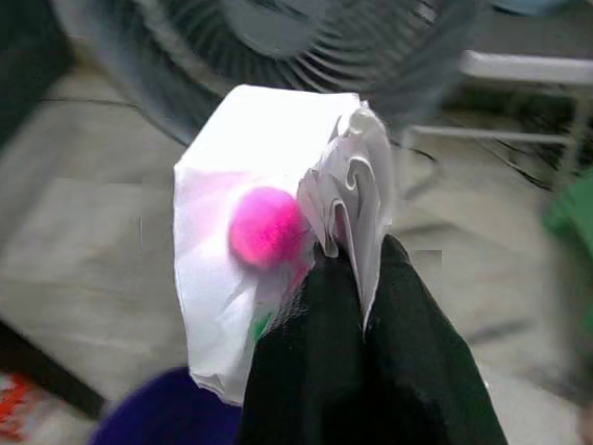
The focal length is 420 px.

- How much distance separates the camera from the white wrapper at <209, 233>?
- 11.0 centimeters
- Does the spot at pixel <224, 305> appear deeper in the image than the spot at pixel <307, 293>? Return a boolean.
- True
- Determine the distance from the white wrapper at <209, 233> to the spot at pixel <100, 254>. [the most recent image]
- 90.0 centimeters
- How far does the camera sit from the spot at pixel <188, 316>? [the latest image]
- 10.5 centimeters
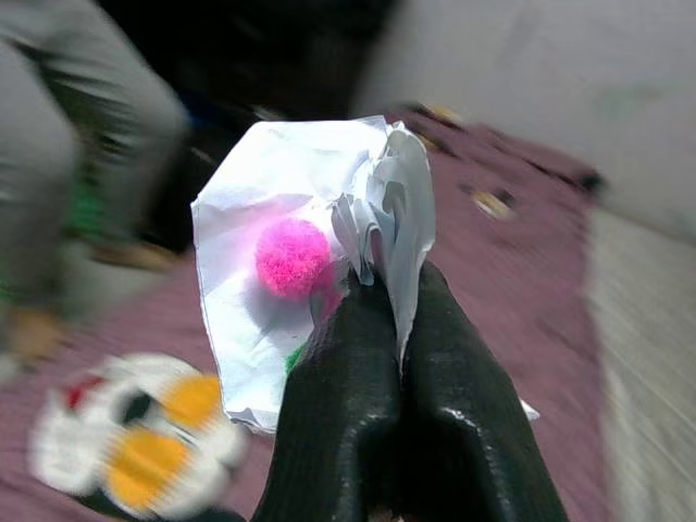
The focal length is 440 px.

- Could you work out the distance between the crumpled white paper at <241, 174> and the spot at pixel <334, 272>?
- 3.8 centimeters
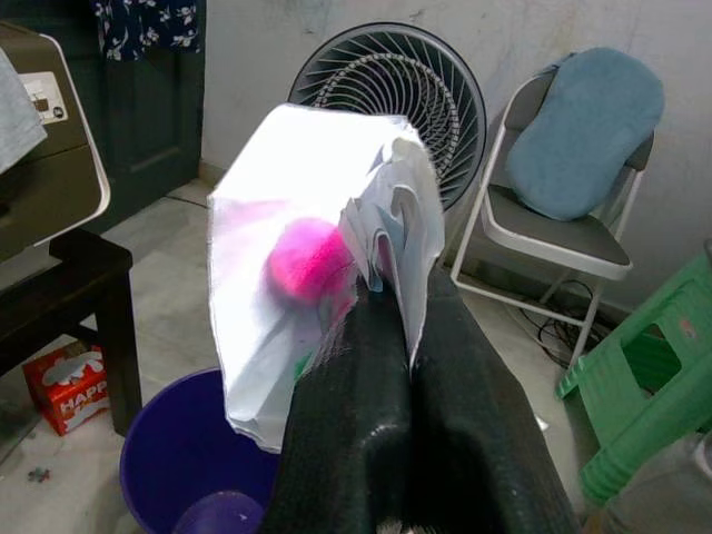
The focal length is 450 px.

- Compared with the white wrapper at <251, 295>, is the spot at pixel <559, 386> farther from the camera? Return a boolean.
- True
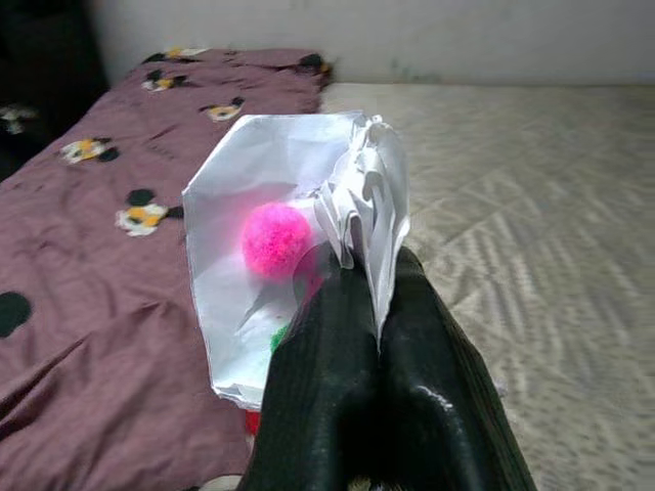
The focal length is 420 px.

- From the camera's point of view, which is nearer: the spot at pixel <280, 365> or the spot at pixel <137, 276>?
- The spot at pixel <280, 365>
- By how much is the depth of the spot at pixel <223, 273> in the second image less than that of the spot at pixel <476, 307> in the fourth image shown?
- 47.3 centimeters
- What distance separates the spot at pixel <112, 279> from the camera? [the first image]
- 88.6 centimeters
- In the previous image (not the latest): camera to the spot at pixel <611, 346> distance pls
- 105.0 centimeters
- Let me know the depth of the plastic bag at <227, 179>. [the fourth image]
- 10.9 centimeters
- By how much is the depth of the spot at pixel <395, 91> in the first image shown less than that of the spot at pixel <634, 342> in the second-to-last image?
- 74.1 centimeters
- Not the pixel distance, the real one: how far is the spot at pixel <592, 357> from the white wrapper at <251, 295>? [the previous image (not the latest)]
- 117.7 centimeters
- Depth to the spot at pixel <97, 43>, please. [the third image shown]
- 108.0 centimeters
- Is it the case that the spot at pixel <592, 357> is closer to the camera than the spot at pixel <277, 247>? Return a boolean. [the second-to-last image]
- False
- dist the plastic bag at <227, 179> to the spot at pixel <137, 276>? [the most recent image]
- 56.3 centimeters
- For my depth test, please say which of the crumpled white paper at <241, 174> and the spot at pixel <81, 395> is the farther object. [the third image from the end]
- The spot at pixel <81, 395>
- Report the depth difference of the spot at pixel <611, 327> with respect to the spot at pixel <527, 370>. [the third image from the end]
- 18.3 centimeters
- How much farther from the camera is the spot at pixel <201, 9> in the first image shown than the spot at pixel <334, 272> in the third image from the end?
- 15.4 centimeters
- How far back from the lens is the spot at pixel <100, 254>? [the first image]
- 91.5 centimeters
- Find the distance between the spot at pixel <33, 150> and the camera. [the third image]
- 46.6 centimeters
